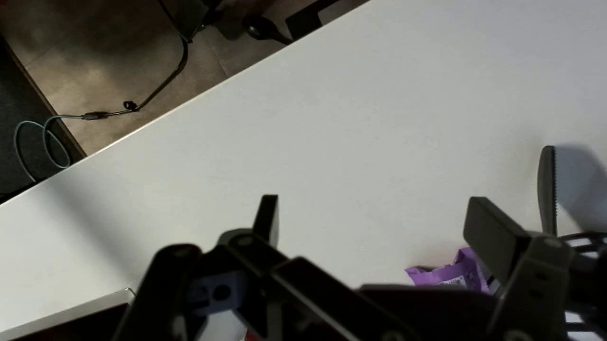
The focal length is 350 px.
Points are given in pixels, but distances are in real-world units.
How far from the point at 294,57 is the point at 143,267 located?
0.976ft

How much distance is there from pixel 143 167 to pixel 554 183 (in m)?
0.352

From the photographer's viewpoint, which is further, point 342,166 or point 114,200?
point 114,200

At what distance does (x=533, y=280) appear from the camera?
0.091 m

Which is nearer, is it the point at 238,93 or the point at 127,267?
the point at 238,93

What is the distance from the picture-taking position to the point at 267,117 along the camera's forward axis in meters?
0.296

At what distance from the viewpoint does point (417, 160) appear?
0.285 meters

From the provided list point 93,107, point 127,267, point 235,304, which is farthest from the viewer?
point 93,107

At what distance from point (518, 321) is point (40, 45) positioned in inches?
68.24

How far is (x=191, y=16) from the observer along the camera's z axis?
3.663 ft

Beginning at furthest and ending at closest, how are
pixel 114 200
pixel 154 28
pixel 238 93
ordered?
1. pixel 154 28
2. pixel 114 200
3. pixel 238 93

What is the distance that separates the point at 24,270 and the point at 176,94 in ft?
3.147

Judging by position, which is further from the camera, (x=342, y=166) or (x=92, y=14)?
(x=92, y=14)

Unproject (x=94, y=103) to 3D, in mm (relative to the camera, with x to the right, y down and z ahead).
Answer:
(-840, -272, 1383)

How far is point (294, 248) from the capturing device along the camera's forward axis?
0.346 metres

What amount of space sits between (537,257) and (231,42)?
1222 mm

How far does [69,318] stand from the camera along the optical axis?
0.468 m

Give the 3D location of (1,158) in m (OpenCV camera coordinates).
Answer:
(-1.304, -0.056, 1.495)

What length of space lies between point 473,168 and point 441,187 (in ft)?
0.093

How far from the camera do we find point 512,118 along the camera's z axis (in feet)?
0.847

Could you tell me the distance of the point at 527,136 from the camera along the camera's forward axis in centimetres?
26.2

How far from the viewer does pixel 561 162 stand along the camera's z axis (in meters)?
0.265

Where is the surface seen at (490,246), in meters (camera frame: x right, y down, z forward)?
(0.074, 0.030, 0.140)
